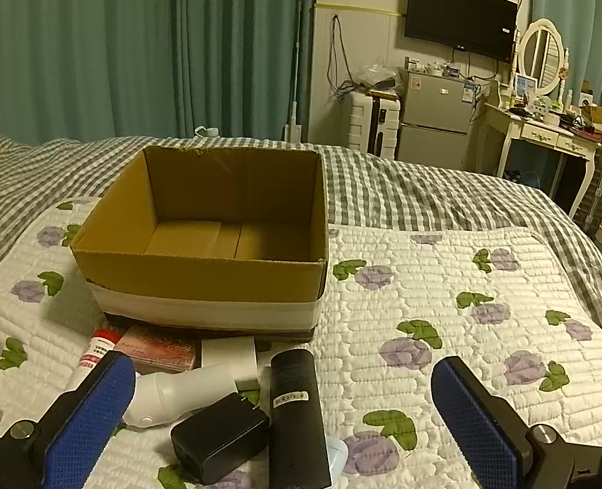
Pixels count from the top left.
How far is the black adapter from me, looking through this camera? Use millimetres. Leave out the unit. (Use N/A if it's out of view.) 215
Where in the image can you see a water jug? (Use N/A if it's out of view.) N/A
